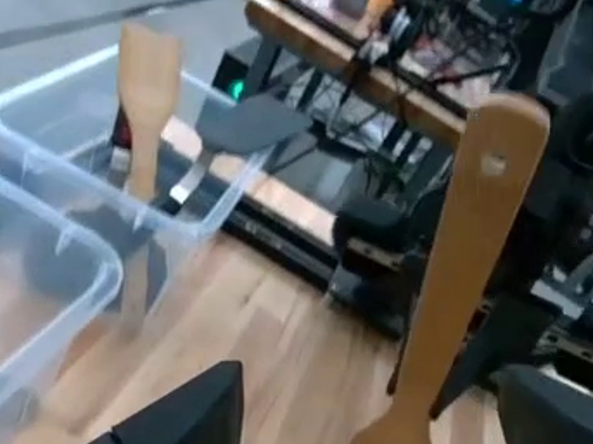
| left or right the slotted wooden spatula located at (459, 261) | Right. |
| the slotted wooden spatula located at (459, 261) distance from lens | 24 centimeters. |
